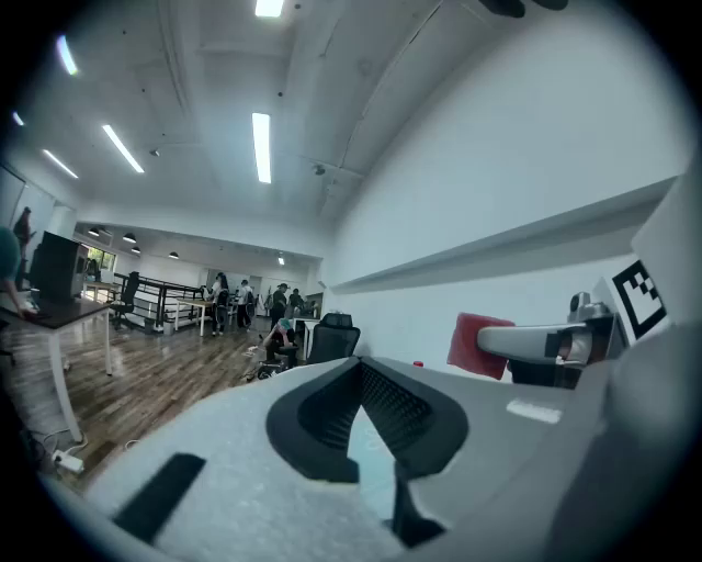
[request] In this image, which is closer: the spot at pixel (x=281, y=325) or the spot at pixel (x=216, y=254)?
[reply] The spot at pixel (x=281, y=325)
[request] Figure out whether the spot at pixel (x=354, y=270) or the spot at pixel (x=287, y=178) is nearer the camera.
[reply] The spot at pixel (x=354, y=270)
[request] Which is nearer to the camera, would you say: the spot at pixel (x=498, y=210) or the spot at pixel (x=265, y=173)?
[reply] The spot at pixel (x=498, y=210)
[request] Can you tell how far the spot at pixel (x=439, y=155) is from the camera, in feet?
[reply] 3.1 ft
